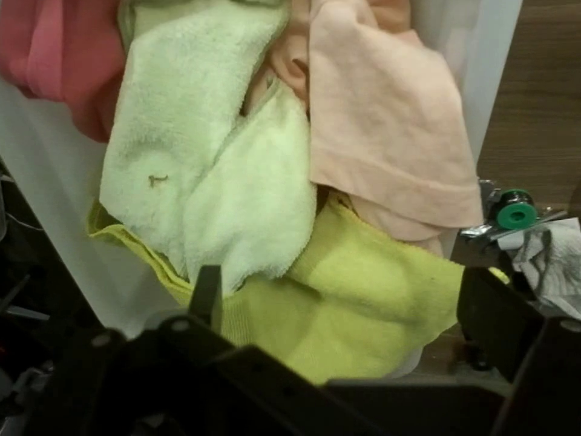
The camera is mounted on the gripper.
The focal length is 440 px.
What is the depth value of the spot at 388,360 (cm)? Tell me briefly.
It's about 28.4 cm away.
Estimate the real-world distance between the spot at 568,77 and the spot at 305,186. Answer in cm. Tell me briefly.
Somewhere around 44.8 cm.
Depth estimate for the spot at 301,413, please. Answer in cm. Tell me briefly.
It's 7.8 cm away.
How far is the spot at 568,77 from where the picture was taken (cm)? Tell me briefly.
Depth: 53.2 cm.
